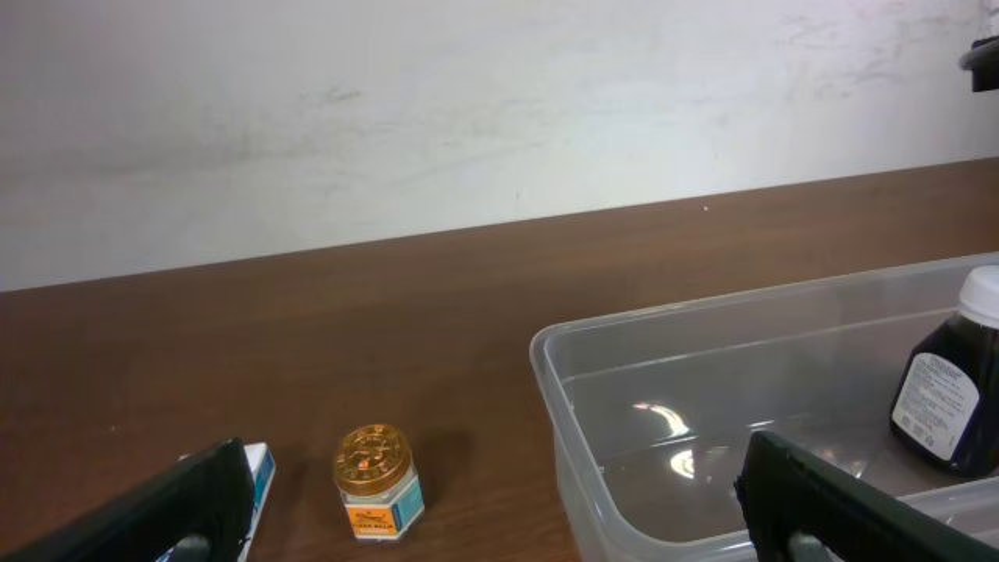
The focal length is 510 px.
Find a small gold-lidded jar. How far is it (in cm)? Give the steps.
Location: (376, 476)
Endpoints: (341, 492), (415, 474)
Size in pixels = √((415 - 341)² + (492 - 474)²) = 76 px
Physical size ≈ 3.7 cm
Distance = focal length × physical size / size in pixels = 510 × 3.7 / 76 = 24.8 cm
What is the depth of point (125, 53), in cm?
48.5
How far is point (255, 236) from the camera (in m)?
0.587
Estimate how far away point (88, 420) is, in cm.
36.7
